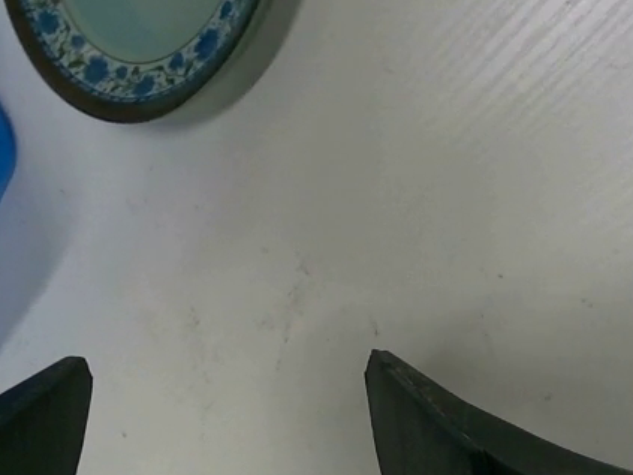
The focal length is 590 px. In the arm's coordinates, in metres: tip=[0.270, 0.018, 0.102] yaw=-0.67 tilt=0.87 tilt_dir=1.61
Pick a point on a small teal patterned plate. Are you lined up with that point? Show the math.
Small teal patterned plate: pixel (127, 14)
Spot straight below the gripper: (369, 299)
Offset right in the image ≈ -0.106 m
Offset up in the image ≈ 0.105 m
Image right, in the arm's axes = (cos(yaw), sin(yaw)) = (cos(-0.67), sin(-0.67)) = (0.784, -0.621)
Image up, in the arm's axes = (-sin(yaw), cos(yaw)) = (0.621, 0.784)
Move = offset right × image right + offset up × image up = -0.106 × (0.784, -0.621) + 0.105 × (0.621, 0.784) = (-0.018, 0.148) m
Goal = tip + move = (0.270, 0.018) + (-0.018, 0.148) = (0.252, 0.166) m
Distance to move = √((-0.018)² + 0.148²) = 0.149 m
Lined up (within 0.02 m)? 0.149 ≥ 0.02, so no
